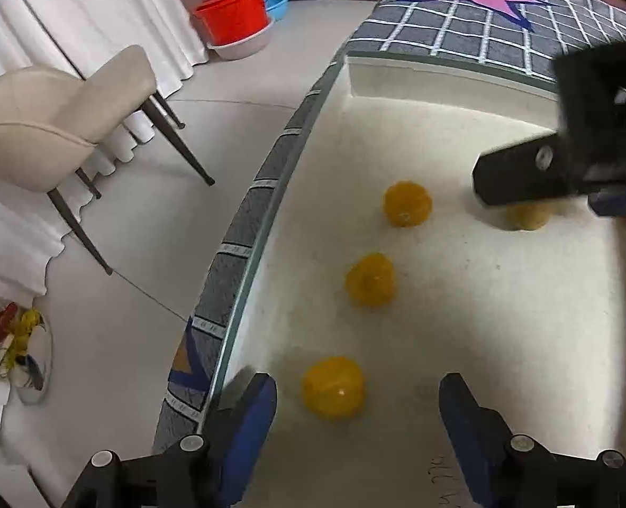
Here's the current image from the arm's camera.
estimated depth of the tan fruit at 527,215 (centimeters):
12
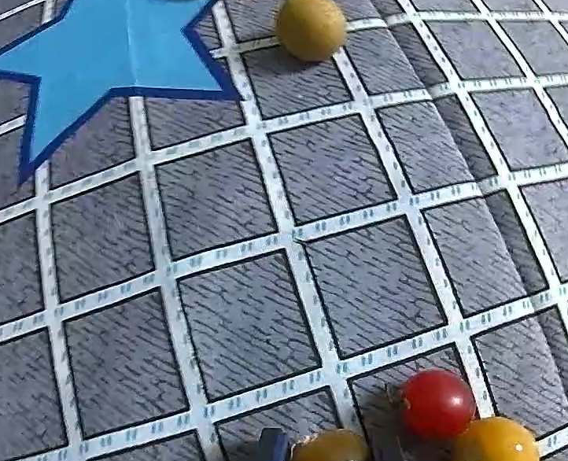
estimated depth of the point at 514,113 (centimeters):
17
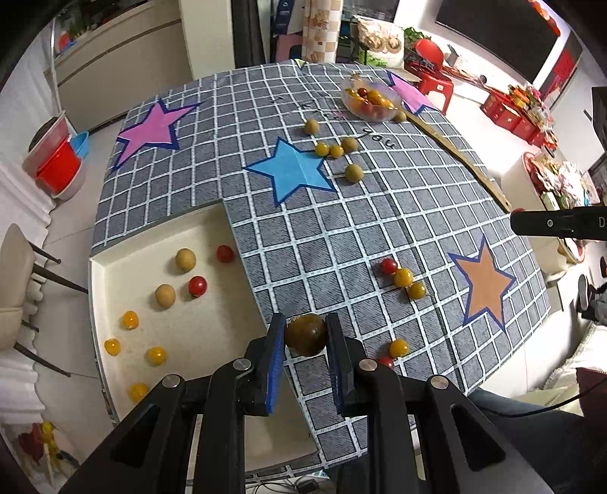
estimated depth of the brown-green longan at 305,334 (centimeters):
11
